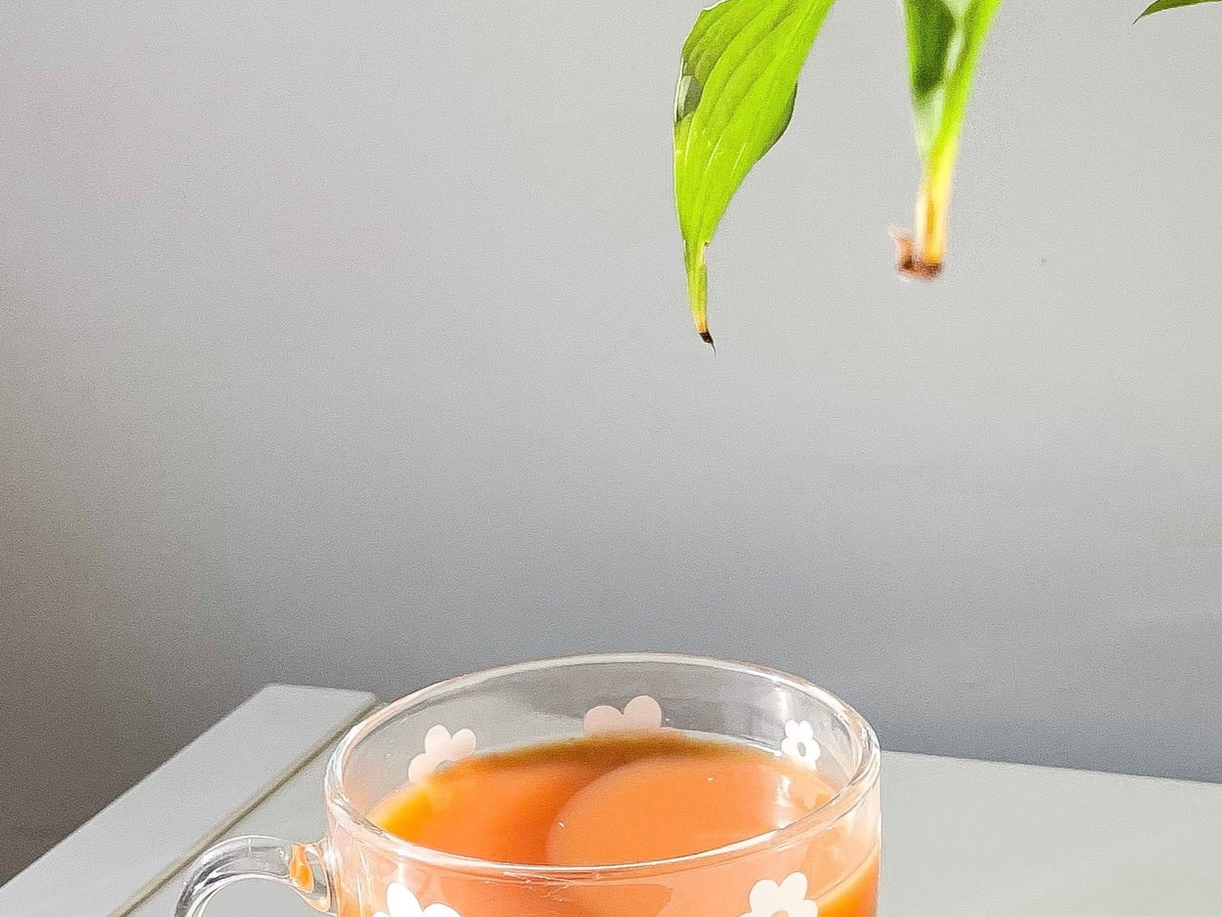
How far away does the mug rim sit from the point where this was shot? In centimeters, please.
Answer:
44.6 cm
Please, the length of the mug rim? In centimeters, please.
Answer:
10.5 cm
